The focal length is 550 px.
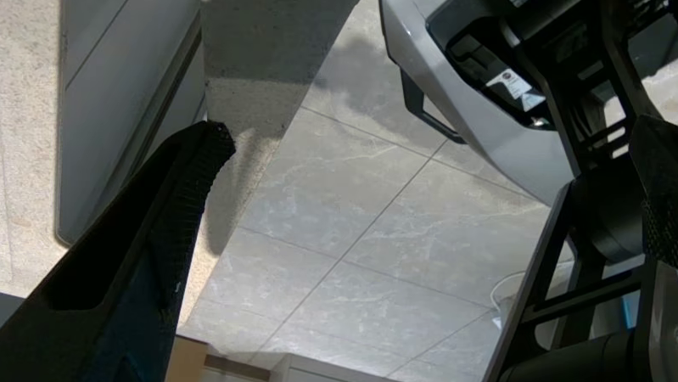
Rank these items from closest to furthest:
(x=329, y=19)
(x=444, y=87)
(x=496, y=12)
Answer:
(x=329, y=19)
(x=496, y=12)
(x=444, y=87)

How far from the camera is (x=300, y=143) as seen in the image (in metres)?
1.371

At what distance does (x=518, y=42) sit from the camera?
2.633ft

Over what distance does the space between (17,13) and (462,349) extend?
2.180 m

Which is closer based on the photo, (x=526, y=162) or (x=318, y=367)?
(x=526, y=162)

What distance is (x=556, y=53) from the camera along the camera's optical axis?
786 millimetres

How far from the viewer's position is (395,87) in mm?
1169

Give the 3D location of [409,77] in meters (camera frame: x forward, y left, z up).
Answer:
(0.886, -0.116, 0.186)

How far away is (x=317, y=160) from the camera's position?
1.406 m

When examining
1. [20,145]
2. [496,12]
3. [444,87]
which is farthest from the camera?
[444,87]

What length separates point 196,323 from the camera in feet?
7.625

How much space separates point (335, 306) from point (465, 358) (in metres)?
0.588

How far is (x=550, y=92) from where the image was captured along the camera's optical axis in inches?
29.71

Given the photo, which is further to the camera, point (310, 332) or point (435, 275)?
point (310, 332)

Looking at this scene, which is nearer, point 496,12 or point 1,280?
point 1,280

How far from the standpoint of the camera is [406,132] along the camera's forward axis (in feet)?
4.158

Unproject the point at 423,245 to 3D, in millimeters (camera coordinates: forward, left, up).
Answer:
(1620, -249, -157)

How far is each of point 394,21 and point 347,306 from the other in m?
1.386

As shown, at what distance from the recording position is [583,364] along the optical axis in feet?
1.323

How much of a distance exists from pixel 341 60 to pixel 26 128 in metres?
1.033

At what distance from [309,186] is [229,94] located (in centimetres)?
138.5

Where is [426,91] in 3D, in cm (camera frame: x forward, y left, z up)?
(87.8, -14.3, 16.3)

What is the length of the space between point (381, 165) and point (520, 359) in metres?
0.913
